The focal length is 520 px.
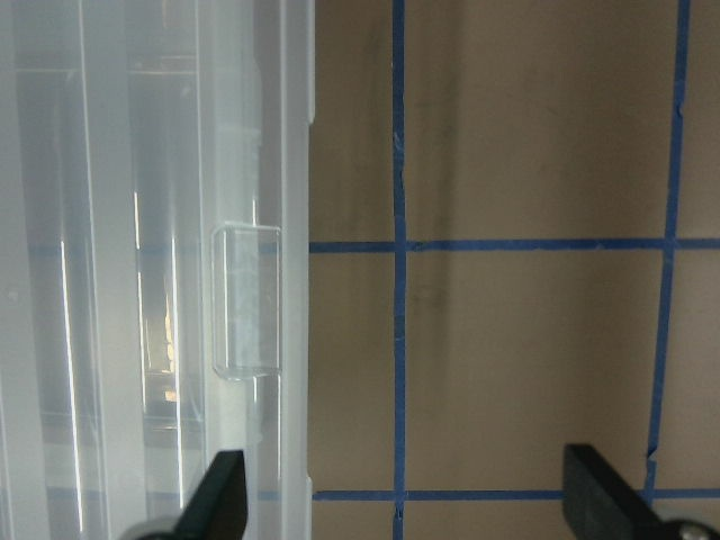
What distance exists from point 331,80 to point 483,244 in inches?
7.57

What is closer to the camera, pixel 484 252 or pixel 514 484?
pixel 484 252

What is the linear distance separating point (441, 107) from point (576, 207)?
146 millimetres

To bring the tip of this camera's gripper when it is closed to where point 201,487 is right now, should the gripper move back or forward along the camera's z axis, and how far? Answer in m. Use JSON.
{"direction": "back", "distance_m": 0.036}

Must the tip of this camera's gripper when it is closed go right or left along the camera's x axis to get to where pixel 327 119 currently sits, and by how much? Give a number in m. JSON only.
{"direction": "left", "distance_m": 0.041}

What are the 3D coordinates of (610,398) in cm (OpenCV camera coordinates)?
(23.0, 11.9, 48.5)

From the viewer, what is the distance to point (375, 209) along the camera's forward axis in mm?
458

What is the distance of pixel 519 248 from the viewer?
46.3 centimetres

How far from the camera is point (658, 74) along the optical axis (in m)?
0.437

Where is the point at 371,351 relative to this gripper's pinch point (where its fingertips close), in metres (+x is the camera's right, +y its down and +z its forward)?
(-0.003, 0.017, 0.319)

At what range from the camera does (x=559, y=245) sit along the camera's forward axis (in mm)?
462

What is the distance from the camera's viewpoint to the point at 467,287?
0.469m

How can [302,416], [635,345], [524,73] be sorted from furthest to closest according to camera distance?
[635,345], [524,73], [302,416]

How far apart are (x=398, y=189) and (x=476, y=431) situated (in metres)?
0.237

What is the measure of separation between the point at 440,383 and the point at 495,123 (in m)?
0.236

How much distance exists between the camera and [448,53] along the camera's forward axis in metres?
0.437

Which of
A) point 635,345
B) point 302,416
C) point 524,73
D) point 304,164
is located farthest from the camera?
point 635,345

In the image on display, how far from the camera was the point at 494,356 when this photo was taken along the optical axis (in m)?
0.479

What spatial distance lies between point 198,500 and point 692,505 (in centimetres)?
55.2

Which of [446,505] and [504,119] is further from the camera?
[446,505]

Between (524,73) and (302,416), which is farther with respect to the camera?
(524,73)

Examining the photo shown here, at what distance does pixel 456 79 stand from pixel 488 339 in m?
0.229

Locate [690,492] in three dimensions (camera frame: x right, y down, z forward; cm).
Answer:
(31.5, 21.4, 49.9)

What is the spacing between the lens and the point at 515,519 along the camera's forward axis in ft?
1.659

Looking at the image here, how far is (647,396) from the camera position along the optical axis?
19.04 inches

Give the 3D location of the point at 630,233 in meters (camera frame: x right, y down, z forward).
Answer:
(0.236, -0.032, 0.459)

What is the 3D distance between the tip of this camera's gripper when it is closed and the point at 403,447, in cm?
35.3
